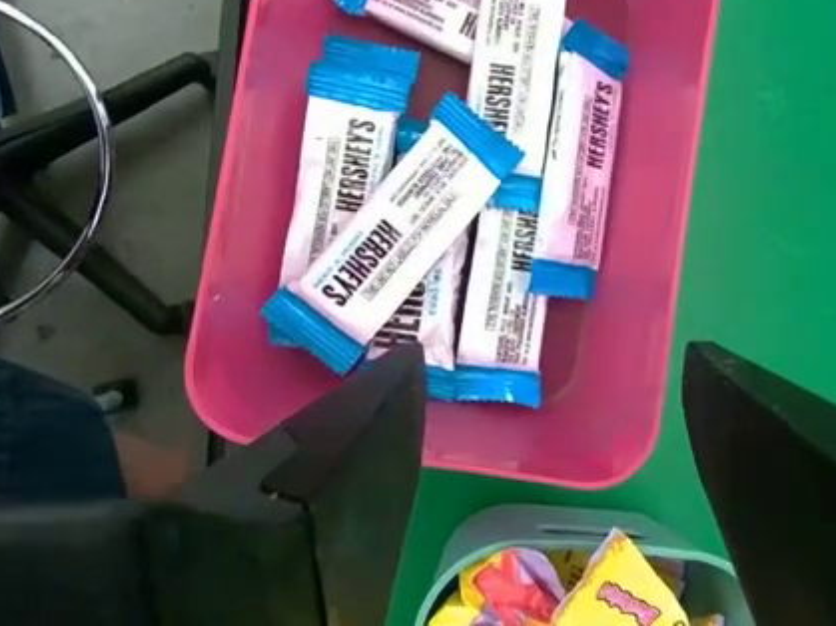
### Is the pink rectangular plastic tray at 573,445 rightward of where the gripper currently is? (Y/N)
Y

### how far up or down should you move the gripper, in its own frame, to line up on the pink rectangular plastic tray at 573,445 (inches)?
down: 2.7 inches

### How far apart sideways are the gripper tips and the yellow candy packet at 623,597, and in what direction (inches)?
right: 0.9 inches

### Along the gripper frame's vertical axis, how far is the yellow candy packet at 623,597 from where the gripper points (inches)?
down: 3.7 inches

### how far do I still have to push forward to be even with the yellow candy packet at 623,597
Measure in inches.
1.5 inches

